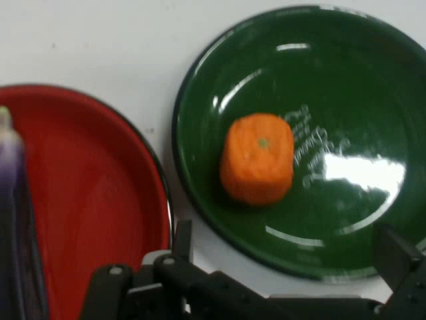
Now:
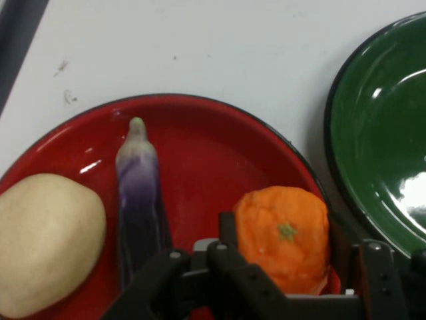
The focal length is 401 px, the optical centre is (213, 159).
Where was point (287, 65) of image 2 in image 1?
[158, 58]
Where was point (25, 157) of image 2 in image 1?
out of view
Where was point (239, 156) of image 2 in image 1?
[103, 144]
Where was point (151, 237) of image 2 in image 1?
[7, 219]
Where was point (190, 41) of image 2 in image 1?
[69, 30]
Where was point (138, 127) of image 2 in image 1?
[3, 116]
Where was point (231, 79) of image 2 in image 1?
[106, 70]
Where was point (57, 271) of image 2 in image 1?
out of view
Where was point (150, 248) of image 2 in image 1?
[5, 229]
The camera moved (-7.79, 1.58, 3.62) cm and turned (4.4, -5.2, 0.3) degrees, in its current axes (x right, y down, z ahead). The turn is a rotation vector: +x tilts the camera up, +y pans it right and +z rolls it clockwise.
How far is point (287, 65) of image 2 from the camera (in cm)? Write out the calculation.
In image 1: (158, 58)
Lens distortion: small
With the camera's turn undone = (158, 58) rotated by (-4.4, 5.2, -0.3) degrees = (195, 91)
Shift in x = 195 - 287 = -92 px
Pixels from centre = 195 - 213 = -18 px
Depth = (focal length * move right - pixels from centre * move ahead) / shift = (401 * (-7.79) - (-18) * 3.62) / (-92) = (-3123.79 - (-65.16)) / (-92) = -3058.63 / (-92) = 33.2 cm
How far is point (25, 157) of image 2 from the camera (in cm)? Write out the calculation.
In image 1: out of view, so can't triangulate
Estimated depth ~ 27.3 cm
